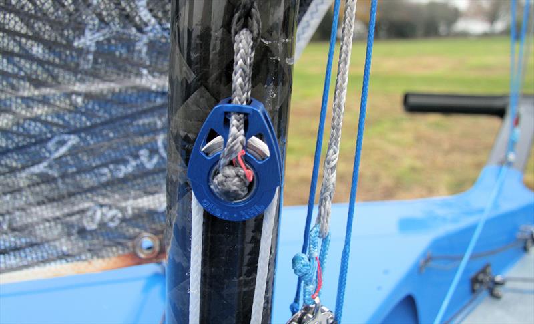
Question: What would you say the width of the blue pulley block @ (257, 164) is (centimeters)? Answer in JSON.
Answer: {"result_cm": 4.3}

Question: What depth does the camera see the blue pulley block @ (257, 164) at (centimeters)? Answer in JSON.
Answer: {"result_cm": 34.2}

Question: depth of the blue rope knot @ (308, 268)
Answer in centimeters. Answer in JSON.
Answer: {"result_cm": 37.9}

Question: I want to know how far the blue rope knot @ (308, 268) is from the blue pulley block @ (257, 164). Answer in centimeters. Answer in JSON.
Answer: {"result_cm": 7.0}

